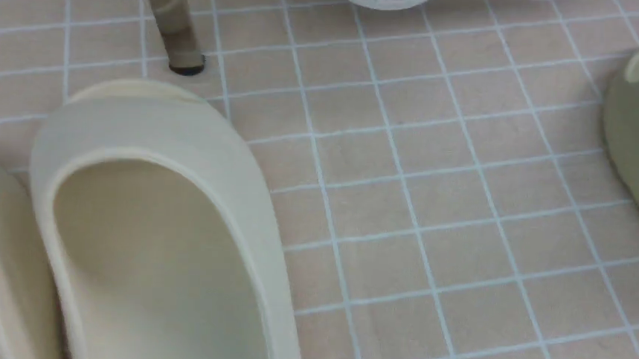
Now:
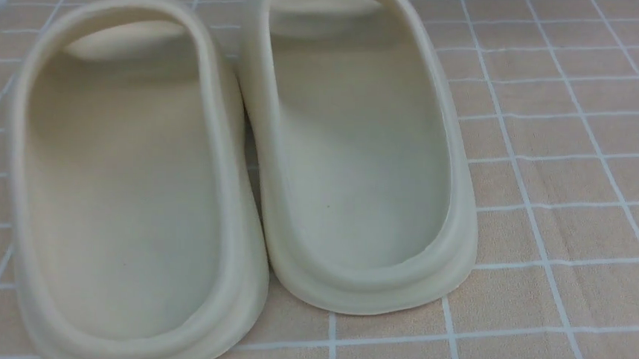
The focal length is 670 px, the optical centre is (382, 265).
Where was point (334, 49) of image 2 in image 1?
[143, 202]
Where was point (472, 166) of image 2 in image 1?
[307, 321]
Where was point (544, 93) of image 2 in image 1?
[380, 200]
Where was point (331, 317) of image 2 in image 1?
out of view
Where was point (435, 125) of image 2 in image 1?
[255, 327]
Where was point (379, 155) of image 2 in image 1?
[202, 348]
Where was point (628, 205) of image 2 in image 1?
out of view
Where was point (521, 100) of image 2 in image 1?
[356, 214]
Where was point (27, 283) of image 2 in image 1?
out of view
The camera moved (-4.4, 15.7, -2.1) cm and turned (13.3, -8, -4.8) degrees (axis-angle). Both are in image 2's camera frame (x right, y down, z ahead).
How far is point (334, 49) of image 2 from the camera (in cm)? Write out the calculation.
Match in image 1: (143, 202)
Lens distortion: small
With the camera's turn undone = (143, 202) rotated by (-13.3, 8, 4.8) degrees = (243, 342)
Shift in y = 342 - 49 = 293 px
Pixels from centre = 342 - 265 = 77 px
Depth = (focal length · move down - pixels from centre · move ahead) / shift = (670 · 15.7 - 77 · (-2.1)) / 293 = (10519 - (-161.7)) / 293 = 10680.7 / 293 = 36.5 cm
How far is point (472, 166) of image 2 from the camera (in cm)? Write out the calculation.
Match in image 1: (307, 321)
Lens distortion: small
With the camera's turn undone = (307, 321) rotated by (-13.3, 8, 4.8) degrees = (389, 480)
Shift in y = 480 - 166 = 314 px
Pixels from centre = 480 - 265 = 215 px
Depth = (focal length · move down - pixels from centre · move ahead) / shift = (670 · 15.7 - 215 · (-2.1)) / 314 = (10519 - (-451.5)) / 314 = 10970.5 / 314 = 34.9 cm
